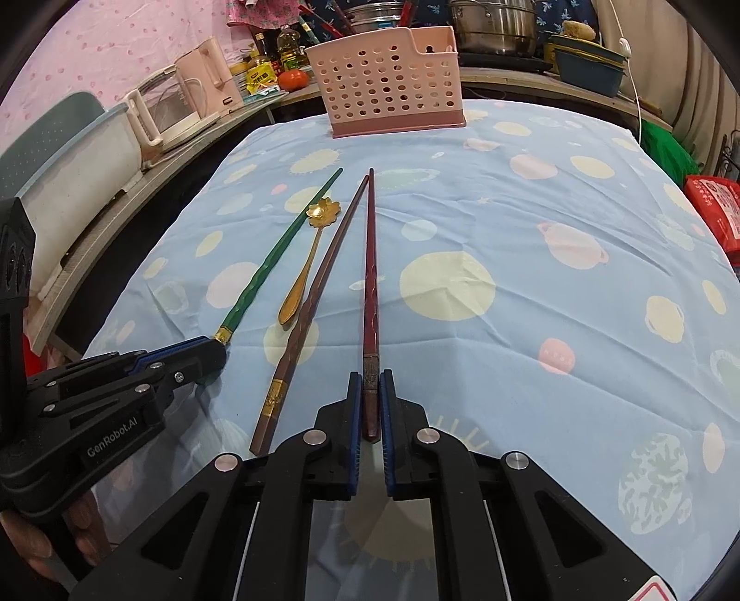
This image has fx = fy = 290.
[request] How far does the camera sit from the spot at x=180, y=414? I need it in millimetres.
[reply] I'd estimate 137 mm.
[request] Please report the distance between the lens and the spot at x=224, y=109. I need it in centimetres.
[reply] 54.0 cm, roughly.
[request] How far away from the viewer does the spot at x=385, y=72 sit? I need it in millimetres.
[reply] Looks like 255 mm.
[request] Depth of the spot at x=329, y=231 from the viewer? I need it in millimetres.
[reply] Roughly 207 mm.
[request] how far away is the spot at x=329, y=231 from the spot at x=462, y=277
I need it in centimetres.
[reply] Around 10.6 cm.
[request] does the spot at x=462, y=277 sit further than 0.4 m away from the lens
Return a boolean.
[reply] false
